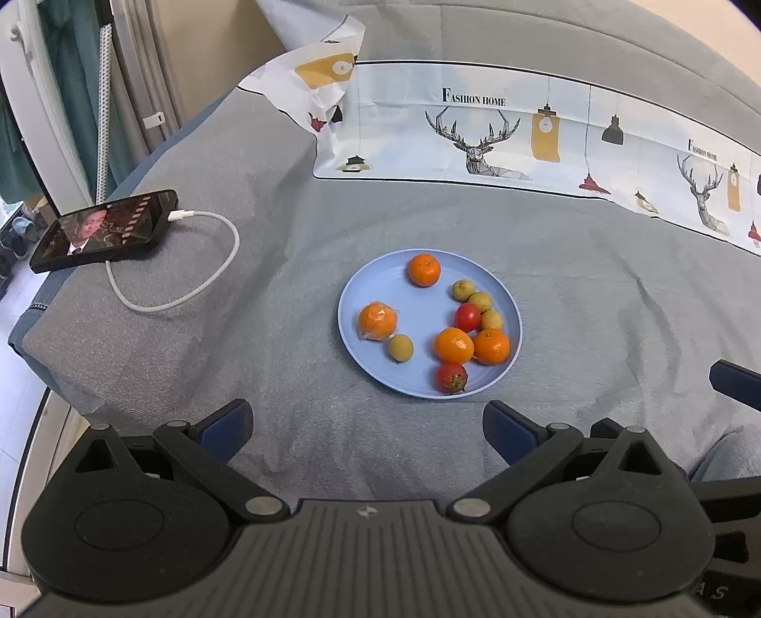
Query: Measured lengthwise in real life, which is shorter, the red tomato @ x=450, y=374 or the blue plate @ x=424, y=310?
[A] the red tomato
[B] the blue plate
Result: [A] the red tomato
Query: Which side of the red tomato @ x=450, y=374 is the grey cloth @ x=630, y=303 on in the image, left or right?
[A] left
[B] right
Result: [B] right
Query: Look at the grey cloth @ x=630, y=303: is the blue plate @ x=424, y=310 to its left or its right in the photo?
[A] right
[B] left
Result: [B] left
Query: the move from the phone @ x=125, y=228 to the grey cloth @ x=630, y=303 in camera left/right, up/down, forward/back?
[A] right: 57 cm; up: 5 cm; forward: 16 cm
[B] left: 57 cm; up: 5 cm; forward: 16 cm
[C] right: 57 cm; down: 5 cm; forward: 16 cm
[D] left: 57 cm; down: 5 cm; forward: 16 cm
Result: [C] right: 57 cm; down: 5 cm; forward: 16 cm
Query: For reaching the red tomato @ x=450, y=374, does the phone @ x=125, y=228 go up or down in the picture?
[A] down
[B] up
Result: [A] down
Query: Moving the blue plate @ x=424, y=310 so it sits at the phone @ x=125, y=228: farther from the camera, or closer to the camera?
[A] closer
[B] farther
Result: [A] closer
